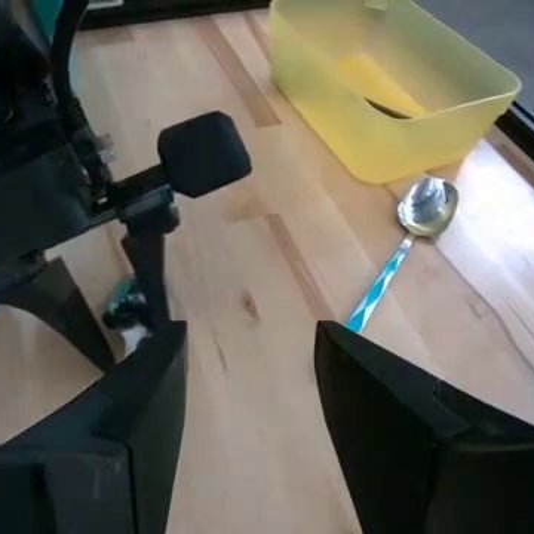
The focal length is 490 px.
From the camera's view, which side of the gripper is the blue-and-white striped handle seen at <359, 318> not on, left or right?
Left.
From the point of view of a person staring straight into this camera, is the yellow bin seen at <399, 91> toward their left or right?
Left.
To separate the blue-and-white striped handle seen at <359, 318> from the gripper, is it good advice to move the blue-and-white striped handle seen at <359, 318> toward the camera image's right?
Yes.
